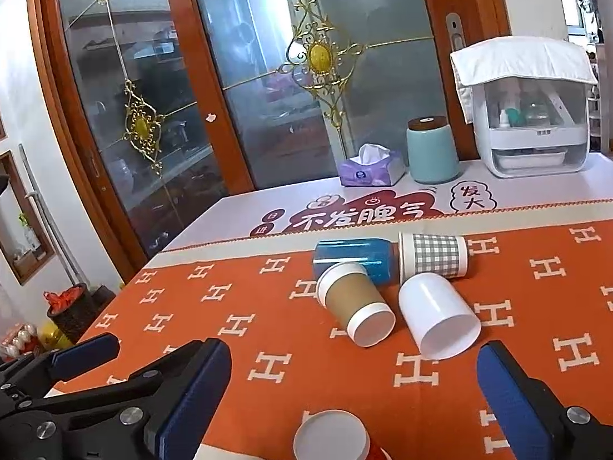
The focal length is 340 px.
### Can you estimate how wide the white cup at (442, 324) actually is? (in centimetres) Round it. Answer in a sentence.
The width of the white cup at (442, 324) is 7 cm.

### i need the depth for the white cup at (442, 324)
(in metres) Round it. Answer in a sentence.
The camera sees the white cup at (442, 324) at a depth of 0.33 m.

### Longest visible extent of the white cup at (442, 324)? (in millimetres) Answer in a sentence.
Measured along its longest side, the white cup at (442, 324) is about 105 mm.

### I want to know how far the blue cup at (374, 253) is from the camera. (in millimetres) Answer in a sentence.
The distance from the camera to the blue cup at (374, 253) is 474 mm.

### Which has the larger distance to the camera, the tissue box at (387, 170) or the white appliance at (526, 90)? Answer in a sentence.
Checking the tissue box at (387, 170) against the white appliance at (526, 90), the farther from the camera turns out to be the tissue box.

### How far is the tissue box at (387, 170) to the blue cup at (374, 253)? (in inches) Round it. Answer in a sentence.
The direct distance between the tissue box at (387, 170) and the blue cup at (374, 253) works out to 15 in.

